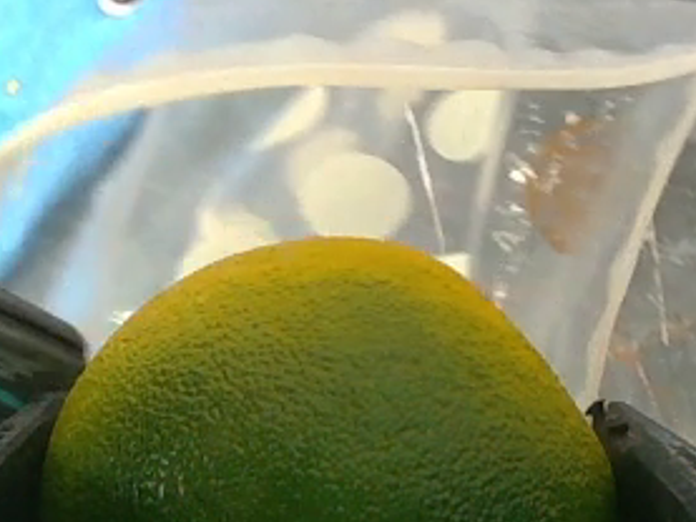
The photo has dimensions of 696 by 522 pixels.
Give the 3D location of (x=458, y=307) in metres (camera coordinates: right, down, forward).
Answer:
(0.013, 0.006, 0.118)

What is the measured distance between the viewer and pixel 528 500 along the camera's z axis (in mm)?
109

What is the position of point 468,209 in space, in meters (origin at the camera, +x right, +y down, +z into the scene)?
(0.043, -0.018, 0.351)

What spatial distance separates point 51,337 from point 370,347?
6.8 cm

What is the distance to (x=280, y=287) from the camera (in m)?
0.116

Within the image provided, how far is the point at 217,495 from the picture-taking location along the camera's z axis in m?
0.105

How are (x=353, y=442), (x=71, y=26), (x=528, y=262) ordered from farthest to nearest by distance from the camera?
(x=71, y=26) > (x=528, y=262) > (x=353, y=442)

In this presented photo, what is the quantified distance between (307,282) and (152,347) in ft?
0.065

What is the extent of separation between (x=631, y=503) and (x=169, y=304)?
0.204 feet

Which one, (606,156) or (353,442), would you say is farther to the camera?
(606,156)

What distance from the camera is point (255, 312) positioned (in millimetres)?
114

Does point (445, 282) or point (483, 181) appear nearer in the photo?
point (445, 282)

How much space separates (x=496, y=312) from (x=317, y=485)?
0.034 m

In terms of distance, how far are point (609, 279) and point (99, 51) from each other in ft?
0.957

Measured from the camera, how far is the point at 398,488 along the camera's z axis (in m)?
0.105

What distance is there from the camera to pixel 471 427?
4.30 inches

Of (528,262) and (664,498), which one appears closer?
(664,498)

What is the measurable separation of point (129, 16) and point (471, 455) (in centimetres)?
42.3

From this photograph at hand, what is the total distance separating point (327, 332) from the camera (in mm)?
112

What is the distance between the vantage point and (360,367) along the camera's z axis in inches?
4.33

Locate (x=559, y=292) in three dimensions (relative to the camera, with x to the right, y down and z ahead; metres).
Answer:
(0.070, 0.011, 0.326)

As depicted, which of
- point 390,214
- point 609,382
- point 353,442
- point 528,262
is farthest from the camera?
point 390,214

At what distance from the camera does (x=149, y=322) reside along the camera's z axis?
0.391ft
